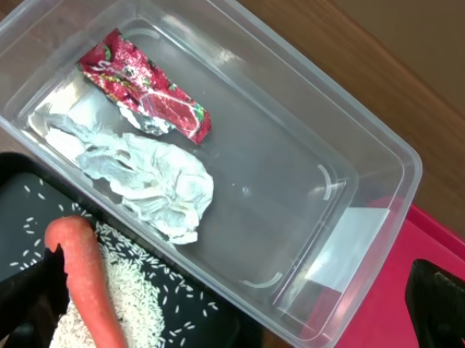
So how long's the red wrapper?
a: 448 mm b: 247 mm c: 137 mm
Answer: c
how far between the carrot @ (70, 234) and the red wrapper @ (117, 66)
a: 312 mm b: 600 mm c: 163 mm
Answer: c
How wide is the red wrapper where the fingers would close on it?
a: 48 mm b: 22 mm c: 10 mm
Answer: a
